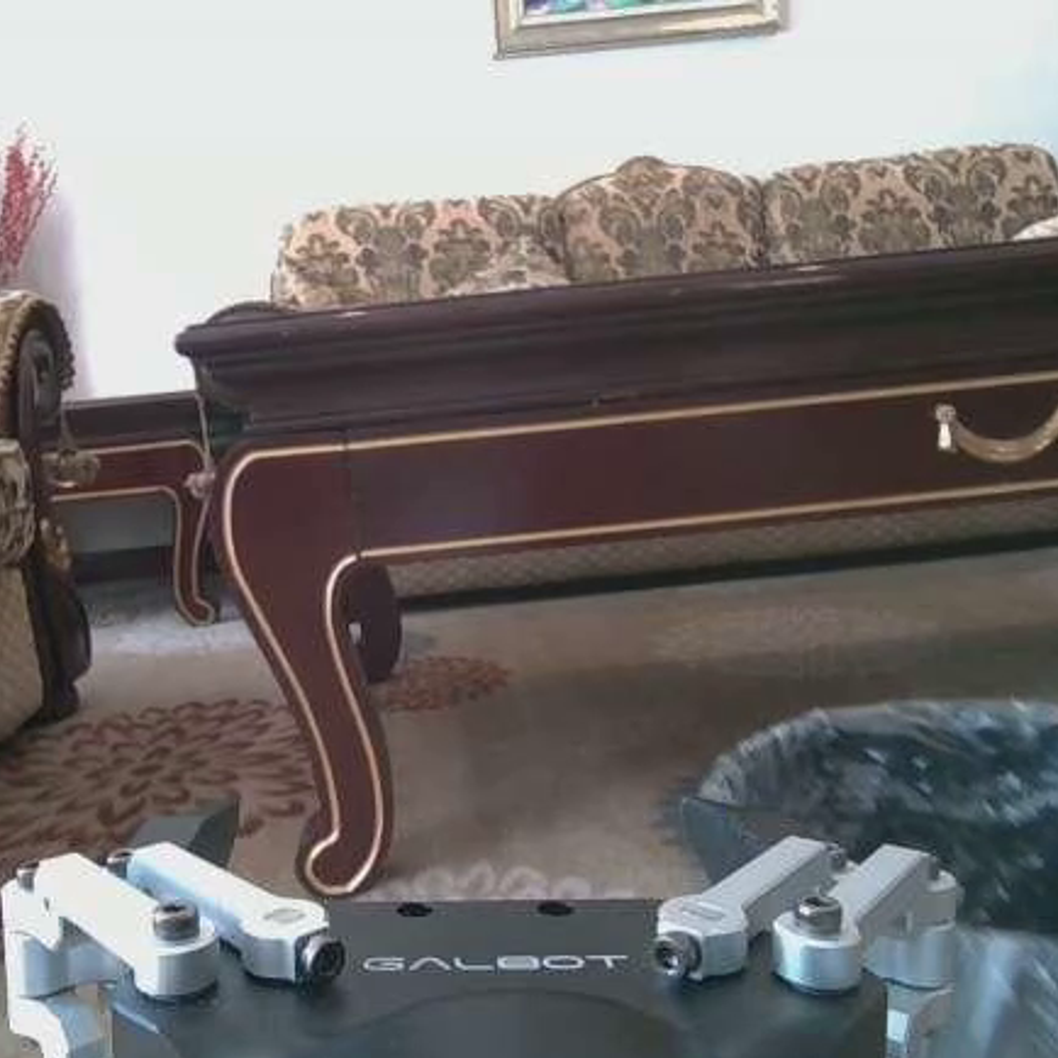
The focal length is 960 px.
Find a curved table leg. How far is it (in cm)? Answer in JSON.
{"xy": [288, 535], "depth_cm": 80.8}
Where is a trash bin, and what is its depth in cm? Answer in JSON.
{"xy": [1056, 810], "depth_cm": 44.9}
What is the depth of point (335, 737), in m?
0.849
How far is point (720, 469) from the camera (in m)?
0.804
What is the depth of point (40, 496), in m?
1.422
